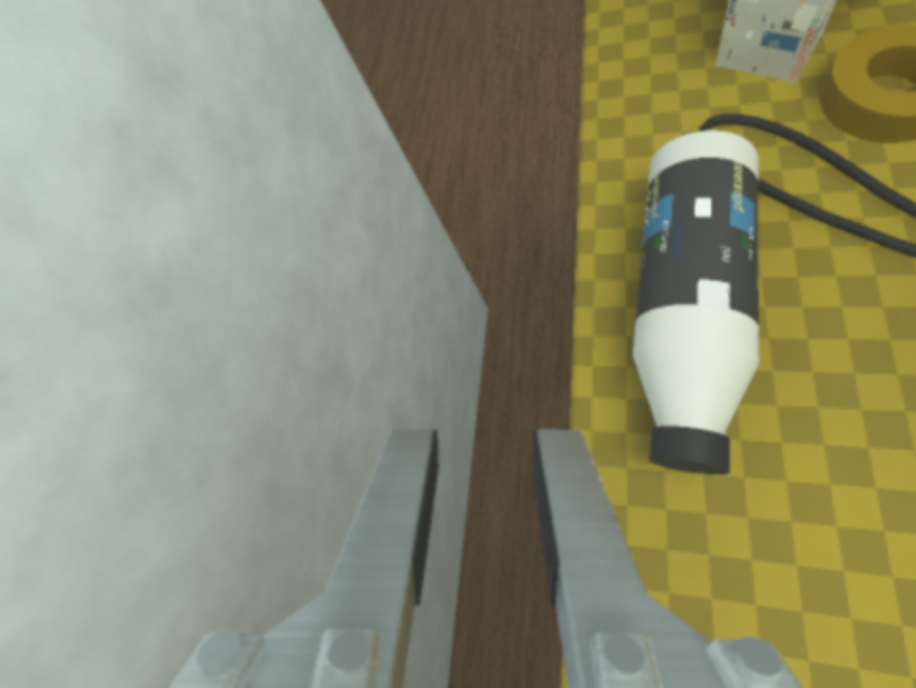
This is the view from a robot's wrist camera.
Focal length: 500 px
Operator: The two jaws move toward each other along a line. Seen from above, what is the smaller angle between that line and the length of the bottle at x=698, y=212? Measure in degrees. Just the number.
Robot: 79
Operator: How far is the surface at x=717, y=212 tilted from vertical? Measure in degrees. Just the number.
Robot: 80
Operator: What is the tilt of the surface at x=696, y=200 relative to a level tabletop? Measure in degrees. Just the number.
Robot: 10
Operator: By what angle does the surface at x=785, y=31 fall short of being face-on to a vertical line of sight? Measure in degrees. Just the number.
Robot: 90
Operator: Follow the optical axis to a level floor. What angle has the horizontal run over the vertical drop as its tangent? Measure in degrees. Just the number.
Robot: 26
